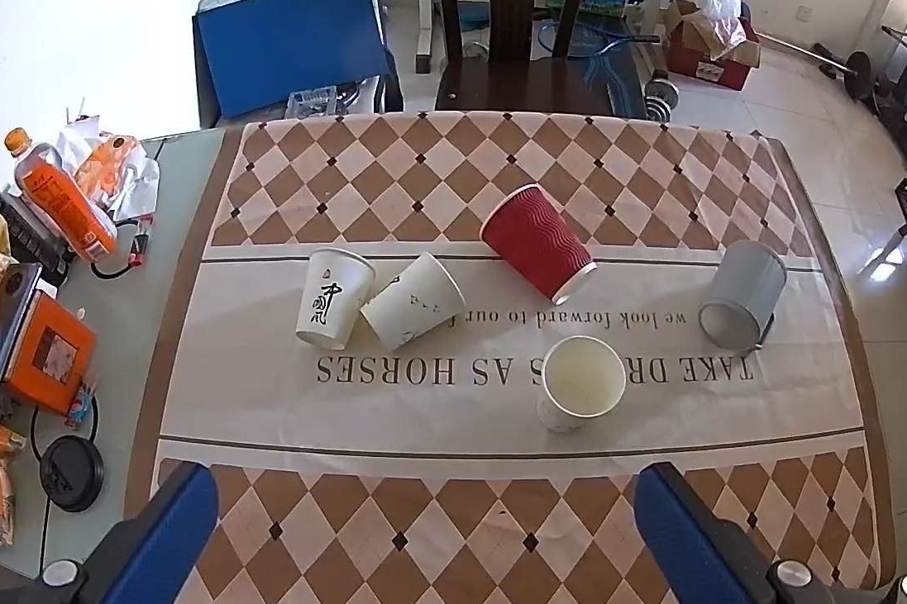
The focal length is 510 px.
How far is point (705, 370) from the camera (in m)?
0.51
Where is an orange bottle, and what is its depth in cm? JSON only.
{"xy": [60, 200], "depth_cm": 51.8}
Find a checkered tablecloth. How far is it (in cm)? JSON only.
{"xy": [503, 535], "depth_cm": 45.1}
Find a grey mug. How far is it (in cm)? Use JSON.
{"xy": [744, 295], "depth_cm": 46.7}
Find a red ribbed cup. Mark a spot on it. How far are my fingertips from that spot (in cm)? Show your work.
Where the fingertips would meet: pixel (421, 448), depth ~ 13.1 cm
Red ribbed cup: pixel (536, 243), depth ~ 52.3 cm
Ahead = object depth - fingertip depth = 52.3 - 13.1 = 39.2 cm
Right of the fingertips ~ 12.0 cm
Down from the fingertips ~ -11.2 cm
Straight-line distance = sqrt(ahead**2 + right**2 + down**2) = sqrt(39.2**2 + 12.0**2 + (-11.2)**2) = 42.5 cm
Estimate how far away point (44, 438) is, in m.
0.51
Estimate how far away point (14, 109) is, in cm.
52.6
